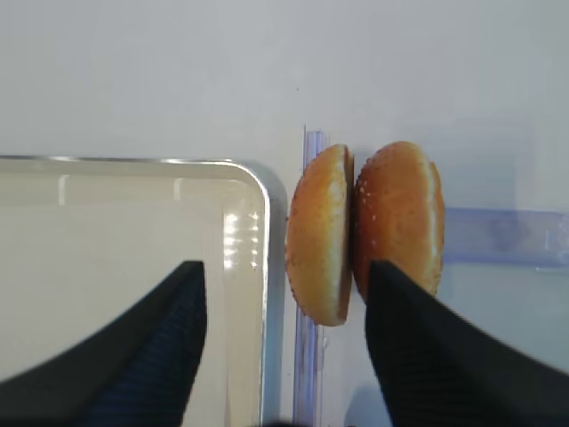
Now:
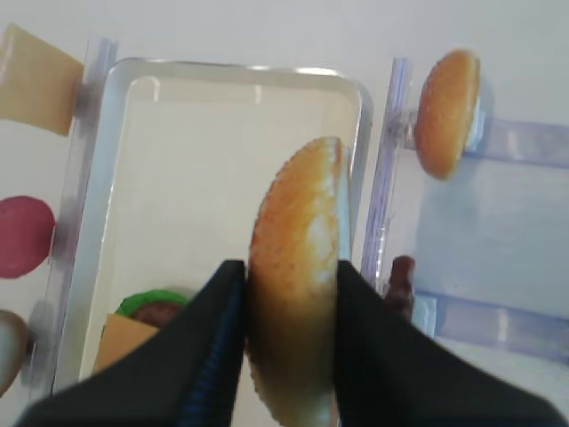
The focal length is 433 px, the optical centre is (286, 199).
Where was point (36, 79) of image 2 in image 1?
out of view
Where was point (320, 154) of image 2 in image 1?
moved
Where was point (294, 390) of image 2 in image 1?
moved
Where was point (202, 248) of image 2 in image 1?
hidden
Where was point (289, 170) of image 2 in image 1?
moved
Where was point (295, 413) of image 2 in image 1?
moved
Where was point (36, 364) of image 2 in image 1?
out of view
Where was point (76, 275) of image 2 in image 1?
out of view
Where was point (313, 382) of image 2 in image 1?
moved
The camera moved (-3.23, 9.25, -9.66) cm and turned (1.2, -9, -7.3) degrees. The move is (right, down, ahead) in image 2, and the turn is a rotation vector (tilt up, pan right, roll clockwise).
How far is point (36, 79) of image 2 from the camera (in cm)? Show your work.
Same point in image 1: out of view, so can't triangulate
Estimated depth ≈ 40.7 cm
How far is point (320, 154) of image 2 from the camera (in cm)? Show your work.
Same point in image 1: it moved, so can't triangulate
Estimated depth ≈ 12.2 cm
